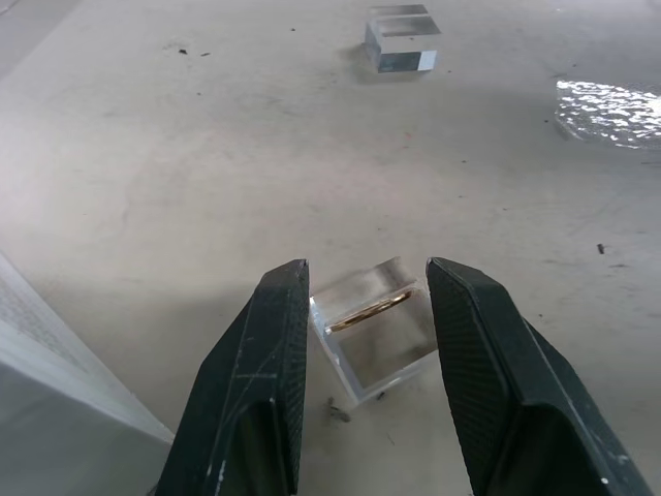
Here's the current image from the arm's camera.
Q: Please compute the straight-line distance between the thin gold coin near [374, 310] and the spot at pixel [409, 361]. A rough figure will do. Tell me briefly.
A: About 0.02 metres, straight-line.
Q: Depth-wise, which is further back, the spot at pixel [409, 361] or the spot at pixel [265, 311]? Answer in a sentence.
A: It's the spot at pixel [409, 361].
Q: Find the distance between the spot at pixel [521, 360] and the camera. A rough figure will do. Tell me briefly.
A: Depth: 0.06 metres.
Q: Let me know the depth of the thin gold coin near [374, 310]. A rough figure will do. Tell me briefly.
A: About 0.12 metres from the camera.
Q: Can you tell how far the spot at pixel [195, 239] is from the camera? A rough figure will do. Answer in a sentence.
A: It's 0.14 metres away.
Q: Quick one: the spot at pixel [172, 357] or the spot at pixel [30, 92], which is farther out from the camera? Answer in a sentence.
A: The spot at pixel [30, 92] is the more distant one.
